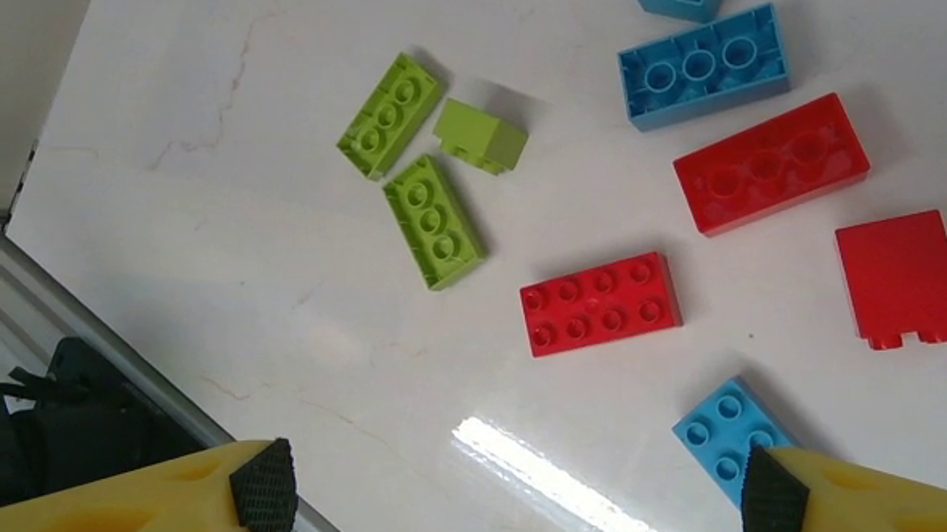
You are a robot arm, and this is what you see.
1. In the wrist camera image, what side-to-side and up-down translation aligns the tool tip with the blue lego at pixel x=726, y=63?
8.2 cm right; 2.5 cm up
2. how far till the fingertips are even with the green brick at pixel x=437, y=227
21.5 cm
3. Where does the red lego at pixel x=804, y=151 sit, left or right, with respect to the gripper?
Right
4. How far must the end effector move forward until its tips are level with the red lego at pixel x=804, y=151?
15.7 cm
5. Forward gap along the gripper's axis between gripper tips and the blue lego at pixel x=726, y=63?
18.8 cm
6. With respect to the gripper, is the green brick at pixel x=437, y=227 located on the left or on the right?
Left
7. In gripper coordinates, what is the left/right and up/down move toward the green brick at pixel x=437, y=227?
4.0 cm left; 5.9 cm down
